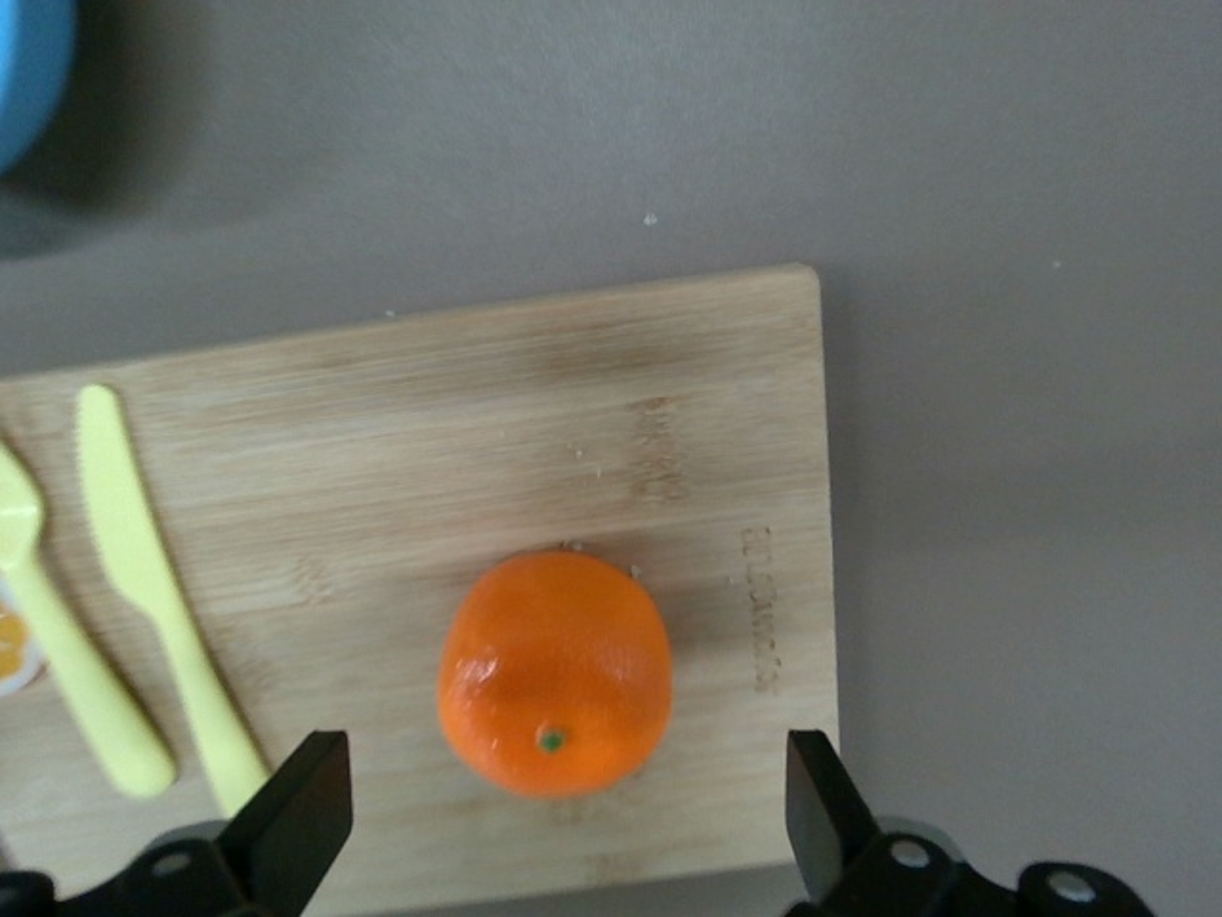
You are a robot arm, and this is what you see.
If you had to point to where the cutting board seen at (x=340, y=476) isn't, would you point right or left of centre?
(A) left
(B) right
(B)

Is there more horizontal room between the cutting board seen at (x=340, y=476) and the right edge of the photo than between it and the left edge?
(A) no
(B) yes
(B)

